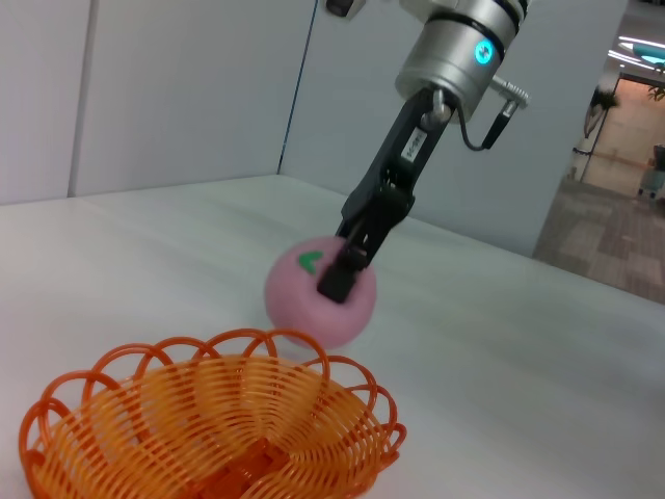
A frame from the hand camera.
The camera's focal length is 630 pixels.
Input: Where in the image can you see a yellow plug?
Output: I can't answer that: there isn't a yellow plug in the photo.
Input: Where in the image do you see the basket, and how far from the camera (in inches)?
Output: column 209, row 426, 11.2 inches
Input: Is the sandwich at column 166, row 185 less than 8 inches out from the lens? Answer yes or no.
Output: I can't see the sandwich here.
